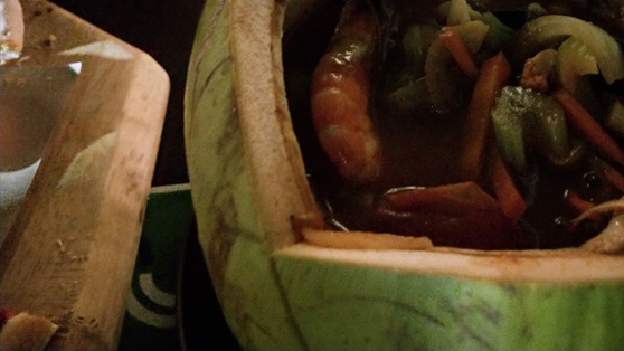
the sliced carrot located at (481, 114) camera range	33.3 cm
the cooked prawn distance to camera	33.5 cm
